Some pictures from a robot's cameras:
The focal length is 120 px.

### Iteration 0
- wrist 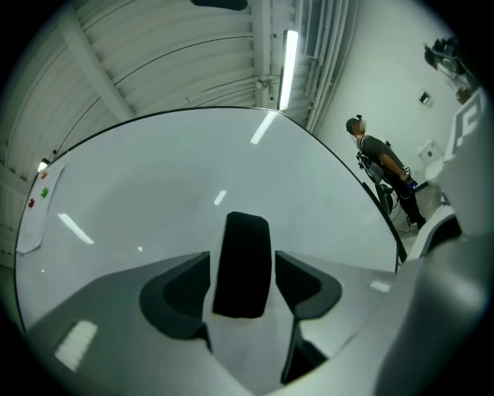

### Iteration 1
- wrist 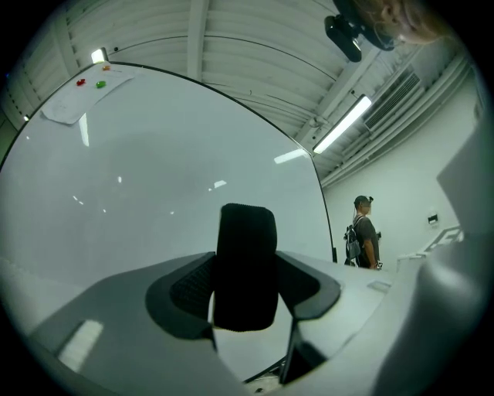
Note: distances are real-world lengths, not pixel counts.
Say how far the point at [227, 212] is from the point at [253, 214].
approx 2.2 cm
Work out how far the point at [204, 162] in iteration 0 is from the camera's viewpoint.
Somewhere near 19.2 cm.
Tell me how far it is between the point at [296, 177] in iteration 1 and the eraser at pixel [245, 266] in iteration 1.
About 38.6 cm.
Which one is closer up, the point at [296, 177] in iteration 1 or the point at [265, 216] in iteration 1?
Looks like the point at [265, 216] in iteration 1.
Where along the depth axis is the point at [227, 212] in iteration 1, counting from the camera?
Somewhere near 9.8 cm.
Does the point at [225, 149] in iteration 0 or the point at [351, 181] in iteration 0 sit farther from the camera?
The farther one is the point at [351, 181] in iteration 0.
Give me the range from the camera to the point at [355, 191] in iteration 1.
I'd estimate 178.8 cm.
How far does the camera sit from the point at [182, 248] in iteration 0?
About 11.5 cm from the camera.
